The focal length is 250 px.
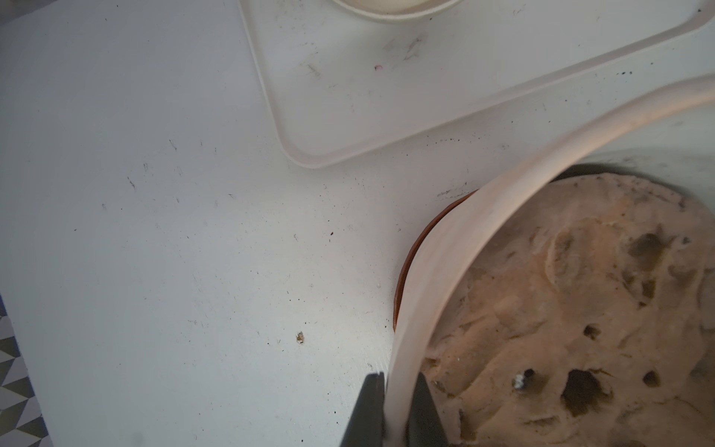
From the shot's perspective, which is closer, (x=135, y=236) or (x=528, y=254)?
(x=528, y=254)

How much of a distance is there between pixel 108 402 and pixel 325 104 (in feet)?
1.130

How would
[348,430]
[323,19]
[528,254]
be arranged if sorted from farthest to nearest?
[323,19] > [528,254] > [348,430]

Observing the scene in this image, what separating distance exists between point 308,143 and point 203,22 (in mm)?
138

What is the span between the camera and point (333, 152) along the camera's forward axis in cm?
20.7

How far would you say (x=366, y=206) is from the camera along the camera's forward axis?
0.681 ft

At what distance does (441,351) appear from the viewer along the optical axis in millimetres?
104

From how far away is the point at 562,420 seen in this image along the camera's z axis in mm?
105

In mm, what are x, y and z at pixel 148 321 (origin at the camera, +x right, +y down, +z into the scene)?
(-212, 79, 238)

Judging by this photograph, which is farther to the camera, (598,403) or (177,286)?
(177,286)

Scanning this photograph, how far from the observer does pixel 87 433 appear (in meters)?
0.255

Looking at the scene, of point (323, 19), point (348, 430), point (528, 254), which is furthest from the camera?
point (323, 19)

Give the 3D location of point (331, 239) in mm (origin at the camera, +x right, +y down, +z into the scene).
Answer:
(-33, 6, 212)

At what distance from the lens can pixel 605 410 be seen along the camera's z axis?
0.105m

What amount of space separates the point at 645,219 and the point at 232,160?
10.47 inches

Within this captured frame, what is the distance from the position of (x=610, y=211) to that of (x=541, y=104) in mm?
125

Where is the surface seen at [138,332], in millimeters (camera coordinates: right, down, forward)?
(-223, 89, 240)

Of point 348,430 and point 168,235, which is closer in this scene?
point 348,430

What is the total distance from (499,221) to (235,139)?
0.749ft

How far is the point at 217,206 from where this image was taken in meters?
0.223

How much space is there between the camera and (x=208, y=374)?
232mm

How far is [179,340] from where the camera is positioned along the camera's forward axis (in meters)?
0.234

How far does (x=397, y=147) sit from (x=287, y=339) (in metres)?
0.181
